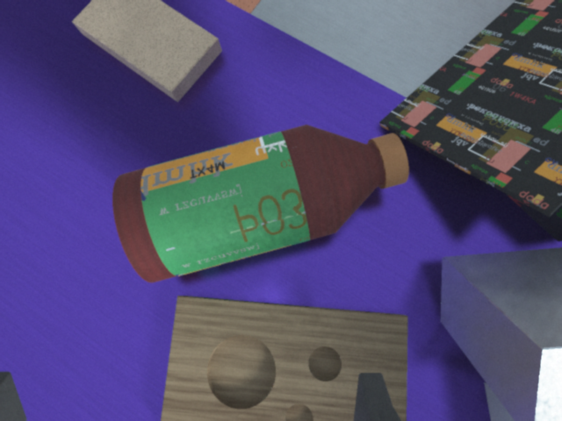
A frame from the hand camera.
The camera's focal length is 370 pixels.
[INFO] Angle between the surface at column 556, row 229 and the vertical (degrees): 0°
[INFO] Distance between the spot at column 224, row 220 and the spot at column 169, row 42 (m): 0.152 m
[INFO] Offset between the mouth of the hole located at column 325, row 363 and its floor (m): 0.007 m
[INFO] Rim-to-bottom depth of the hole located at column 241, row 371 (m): 0.006 m
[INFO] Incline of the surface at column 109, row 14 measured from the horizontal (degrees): 0°
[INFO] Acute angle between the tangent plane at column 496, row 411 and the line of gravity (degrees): 0°
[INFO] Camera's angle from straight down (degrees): 12°
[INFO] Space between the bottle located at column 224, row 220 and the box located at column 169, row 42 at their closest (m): 0.061 m
